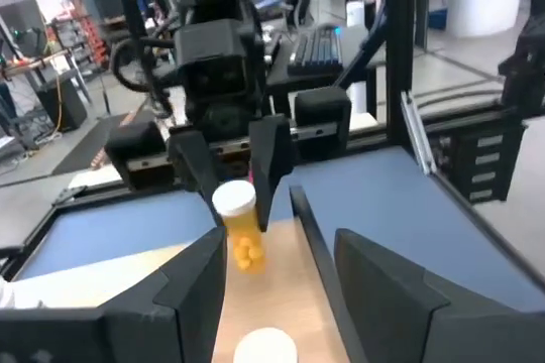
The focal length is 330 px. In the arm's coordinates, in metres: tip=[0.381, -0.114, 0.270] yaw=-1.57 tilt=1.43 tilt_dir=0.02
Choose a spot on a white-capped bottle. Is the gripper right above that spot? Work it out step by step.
White-capped bottle: pixel (264, 346)
Going straight down, the gripper lands at: (299, 347)
Gap right in the image ≈ -0.014 m
Gap up in the image ≈ 0.001 m
Image right, in the arm's axes = (cos(yaw), sin(yaw)) = (cos(-1.57), sin(-1.57)) = (0.001, -1.000)
Image up, in the arm's axes = (-sin(yaw), cos(yaw)) = (1.000, 0.001)
Move = gap right · image right + gap up · image up = -0.014 · (0.001, -1.000) + 0.001 · (1.000, 0.001) = (0.001, 0.014) m
Goal = tip + move = (0.381, -0.114) + (0.001, 0.014) = (0.382, -0.100) m
Distance to move = √(0.001² + 0.014²) = 0.014 m
Lined up (within 0.02 m)? 0.014 < 0.02, so yes
